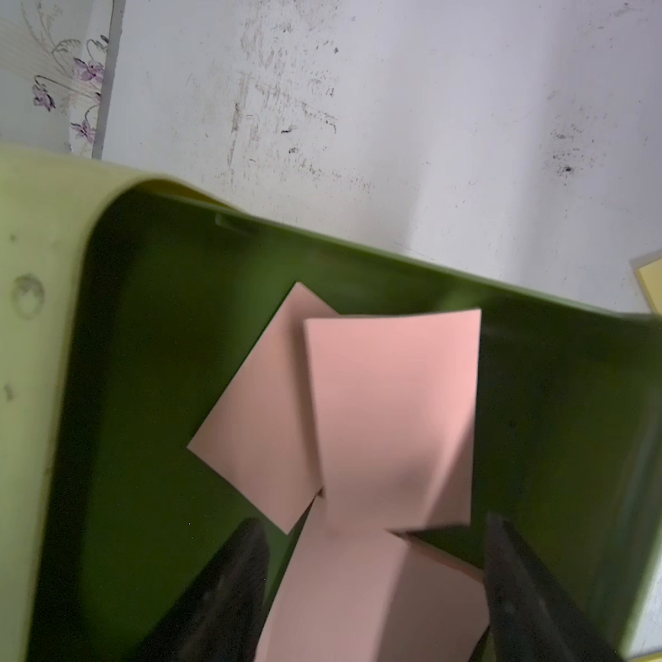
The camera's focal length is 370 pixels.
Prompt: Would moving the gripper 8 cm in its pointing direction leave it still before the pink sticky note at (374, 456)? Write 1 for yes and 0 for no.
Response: 0

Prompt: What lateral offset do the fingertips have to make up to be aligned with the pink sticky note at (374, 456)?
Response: Left 0.4 cm.

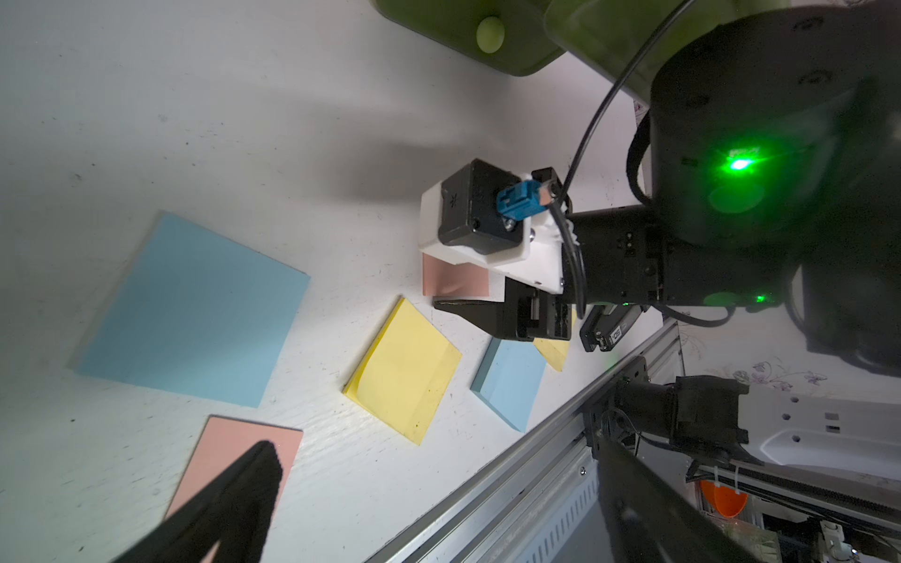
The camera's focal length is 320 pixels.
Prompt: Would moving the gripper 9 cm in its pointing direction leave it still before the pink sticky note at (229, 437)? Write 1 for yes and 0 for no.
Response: 0

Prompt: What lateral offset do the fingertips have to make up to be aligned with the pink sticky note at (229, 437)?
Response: Left 11.7 cm.

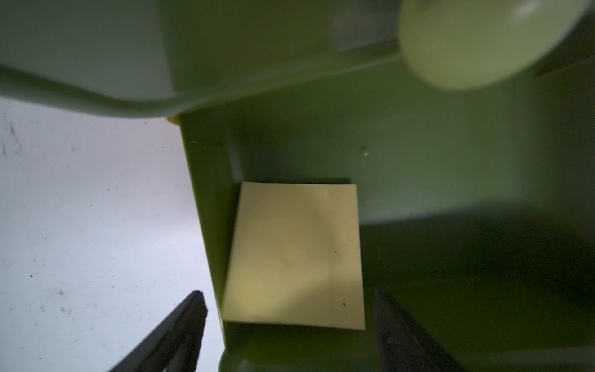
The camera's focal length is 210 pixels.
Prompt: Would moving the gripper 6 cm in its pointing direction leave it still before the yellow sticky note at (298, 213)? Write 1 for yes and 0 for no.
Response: 0

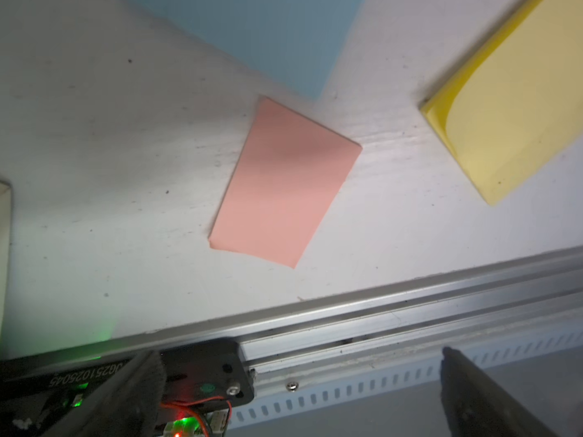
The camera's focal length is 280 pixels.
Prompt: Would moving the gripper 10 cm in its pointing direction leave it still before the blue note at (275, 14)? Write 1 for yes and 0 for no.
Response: 0

